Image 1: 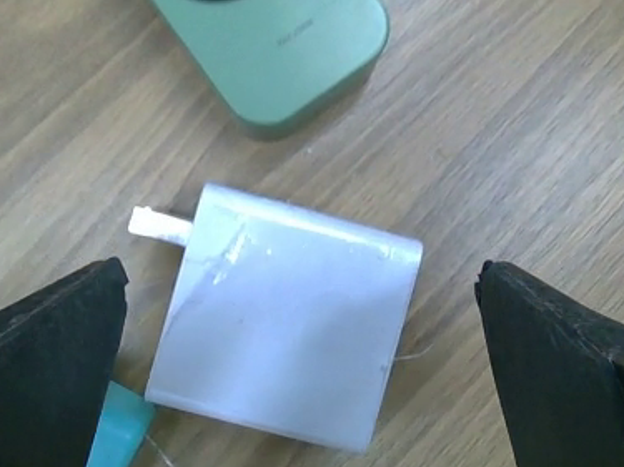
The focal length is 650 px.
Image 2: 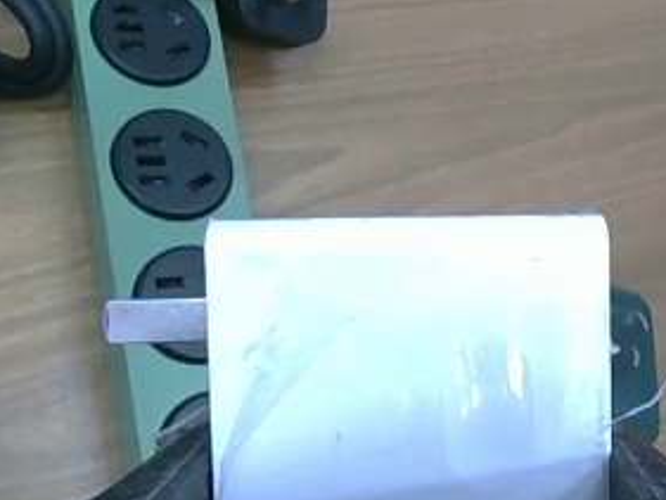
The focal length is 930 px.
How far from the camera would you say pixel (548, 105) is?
Maybe 400 mm.
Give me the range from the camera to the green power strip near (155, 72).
302 mm, roughly.
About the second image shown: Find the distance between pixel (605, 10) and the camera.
That's 434 mm.
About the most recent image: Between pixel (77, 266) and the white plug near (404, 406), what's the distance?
It's about 201 mm.
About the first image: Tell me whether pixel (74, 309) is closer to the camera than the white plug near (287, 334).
yes
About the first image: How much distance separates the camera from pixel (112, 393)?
Roughly 163 mm.
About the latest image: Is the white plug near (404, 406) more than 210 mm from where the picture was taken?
no
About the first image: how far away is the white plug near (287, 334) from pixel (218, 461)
approx 53 mm
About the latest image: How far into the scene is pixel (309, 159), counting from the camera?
Its depth is about 347 mm.
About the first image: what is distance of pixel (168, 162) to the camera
About 180 mm from the camera.
